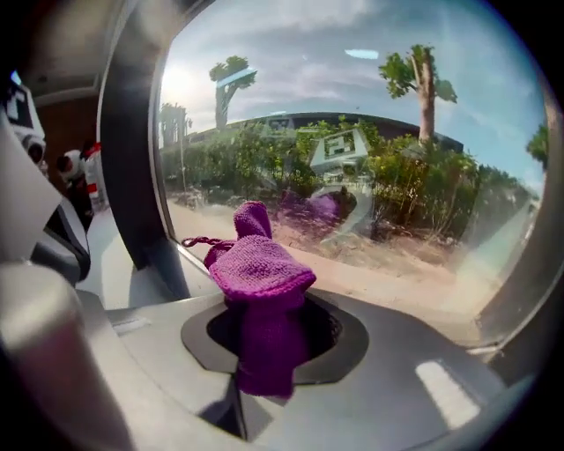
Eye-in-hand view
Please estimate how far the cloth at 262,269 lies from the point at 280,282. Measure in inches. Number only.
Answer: 0.5
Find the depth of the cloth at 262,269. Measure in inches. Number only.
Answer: 2.7
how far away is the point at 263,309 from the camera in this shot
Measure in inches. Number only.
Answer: 2.5
